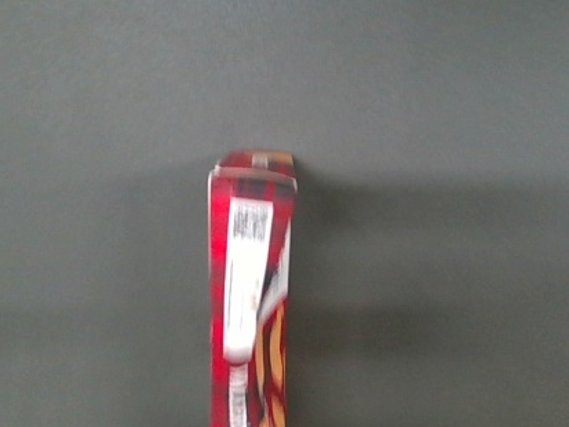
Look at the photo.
What's the camera depth reading for the surface at (485, 274)? -> approximately 358 mm
Point to the red cookie box. Not visible? Then just say none. -> (252, 396)
From where this photo was taken, how far away is the surface at (522, 178)? -> approximately 345 mm
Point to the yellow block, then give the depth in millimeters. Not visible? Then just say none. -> none
